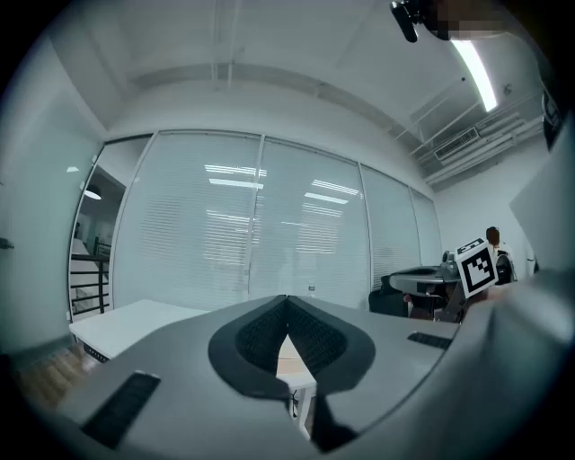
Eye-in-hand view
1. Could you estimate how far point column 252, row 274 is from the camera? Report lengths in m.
0.888 metres.
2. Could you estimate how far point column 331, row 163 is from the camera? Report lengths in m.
1.329 metres.
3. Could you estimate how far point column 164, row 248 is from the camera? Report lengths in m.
0.752 metres.
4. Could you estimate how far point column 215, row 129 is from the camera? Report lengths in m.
1.030 metres.
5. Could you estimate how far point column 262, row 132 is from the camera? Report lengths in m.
1.152 metres.
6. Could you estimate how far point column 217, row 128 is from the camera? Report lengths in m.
1.031 metres.
